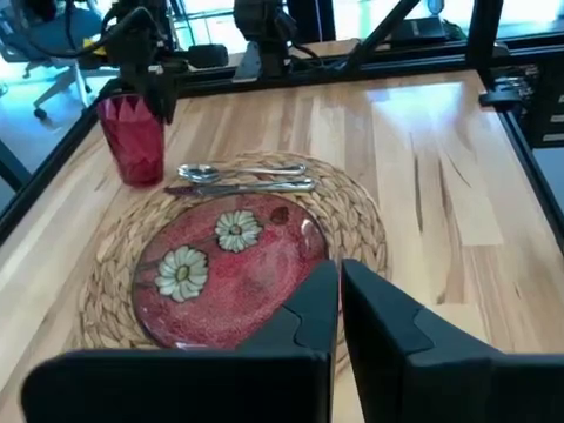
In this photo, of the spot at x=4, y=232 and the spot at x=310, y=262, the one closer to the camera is the spot at x=310, y=262.
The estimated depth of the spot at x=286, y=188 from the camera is 0.537 m.
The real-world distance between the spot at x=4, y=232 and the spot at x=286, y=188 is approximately 0.421 m.
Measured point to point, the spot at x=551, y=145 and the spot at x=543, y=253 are 0.427 m apart.
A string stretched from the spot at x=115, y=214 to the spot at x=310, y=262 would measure 0.322 m.
